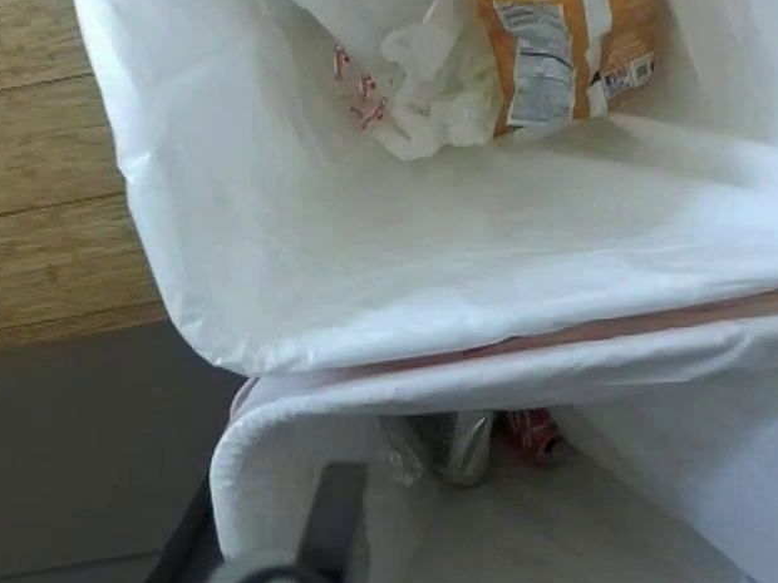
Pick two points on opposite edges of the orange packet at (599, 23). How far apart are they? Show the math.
Physical size ≈ 12.3 cm
Endpoints: (493, 49), (658, 9)
Size in pixels = sqrt((658 - 493)^2 + (49 - 9)^2) = 170 px
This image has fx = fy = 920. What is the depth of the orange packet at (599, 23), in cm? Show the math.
Distance = focal length * physical size / size in pixels = 920 * 12.3 / 170 = 66.6 cm
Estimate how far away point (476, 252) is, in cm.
53.8
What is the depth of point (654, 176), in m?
0.618
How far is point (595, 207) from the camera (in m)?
0.598
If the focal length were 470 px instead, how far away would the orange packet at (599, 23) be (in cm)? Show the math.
Distance = focal length * physical size / size in pixels = 470 * 12.3 / 170 = 34.0 cm
